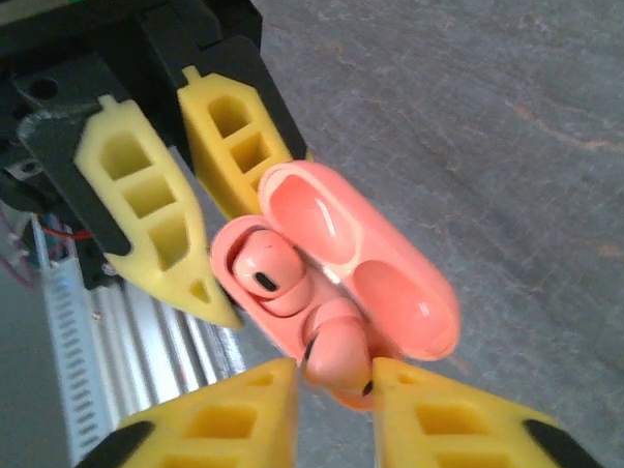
(1) Determine whether the gripper fingers lie to the left or right of the coral earbud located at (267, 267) in image coordinates. Return JSON.
Solution: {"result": "right"}
(2) Hey, if the robot just pushed the gripper straight forward, would it end up more than 4 cm off from the coral-pink case located at (359, 255)? Return JSON.
Solution: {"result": false}
